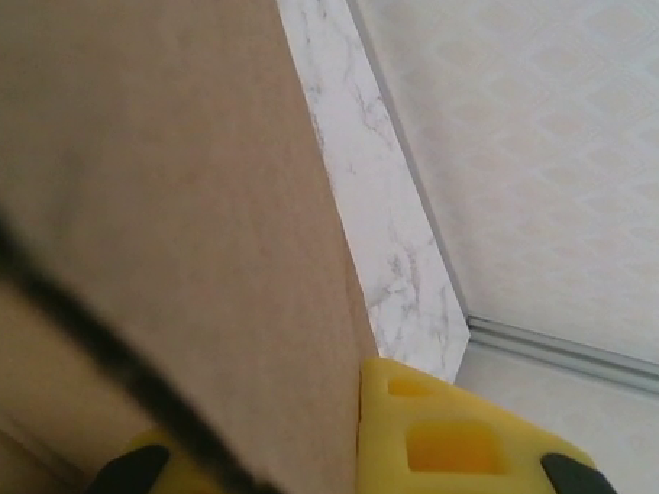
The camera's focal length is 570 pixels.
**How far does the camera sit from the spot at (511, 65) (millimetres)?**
Roughly 382 millimetres from the viewpoint.

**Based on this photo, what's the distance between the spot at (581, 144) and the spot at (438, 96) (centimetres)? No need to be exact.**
Looks like 12 centimetres.

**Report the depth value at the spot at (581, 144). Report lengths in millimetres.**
Roughly 418 millimetres from the viewpoint.

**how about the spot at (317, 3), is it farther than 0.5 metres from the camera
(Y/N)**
N

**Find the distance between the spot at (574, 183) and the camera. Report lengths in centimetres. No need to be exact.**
Depth: 46 centimetres.

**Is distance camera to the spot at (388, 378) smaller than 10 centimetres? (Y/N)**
Y

